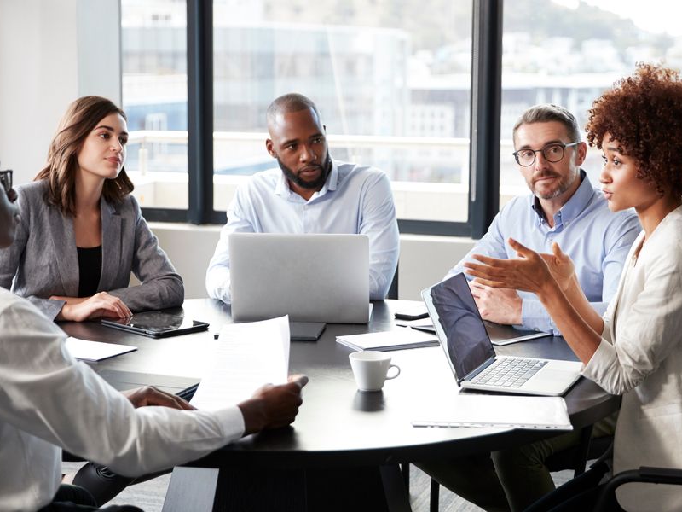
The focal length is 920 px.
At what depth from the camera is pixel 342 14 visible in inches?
183

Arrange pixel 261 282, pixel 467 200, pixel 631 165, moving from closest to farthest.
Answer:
pixel 631 165
pixel 261 282
pixel 467 200

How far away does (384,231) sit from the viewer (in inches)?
123

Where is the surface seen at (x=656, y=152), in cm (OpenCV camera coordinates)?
(65, -21, 193)

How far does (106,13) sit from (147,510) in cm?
275

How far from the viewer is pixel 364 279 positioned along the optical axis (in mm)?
2443

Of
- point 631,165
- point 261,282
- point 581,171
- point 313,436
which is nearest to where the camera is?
point 313,436

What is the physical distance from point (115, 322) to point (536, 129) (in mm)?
1409

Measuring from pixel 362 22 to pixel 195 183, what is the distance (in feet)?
3.92

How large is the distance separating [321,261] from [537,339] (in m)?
0.59

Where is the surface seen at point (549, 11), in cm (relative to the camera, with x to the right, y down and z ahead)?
(97, -114, 432)

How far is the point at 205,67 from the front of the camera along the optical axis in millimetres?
4827

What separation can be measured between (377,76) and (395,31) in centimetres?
24

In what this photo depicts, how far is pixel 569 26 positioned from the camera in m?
4.31

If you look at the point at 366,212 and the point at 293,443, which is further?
the point at 366,212

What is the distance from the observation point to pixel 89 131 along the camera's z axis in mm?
2961

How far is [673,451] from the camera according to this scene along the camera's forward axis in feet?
6.08

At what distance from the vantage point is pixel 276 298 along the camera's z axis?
96.9 inches

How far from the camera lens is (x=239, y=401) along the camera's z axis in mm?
1698

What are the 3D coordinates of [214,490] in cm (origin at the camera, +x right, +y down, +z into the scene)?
(-28, 51, 202)

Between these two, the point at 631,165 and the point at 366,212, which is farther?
the point at 366,212

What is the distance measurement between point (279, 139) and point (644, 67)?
1441 mm
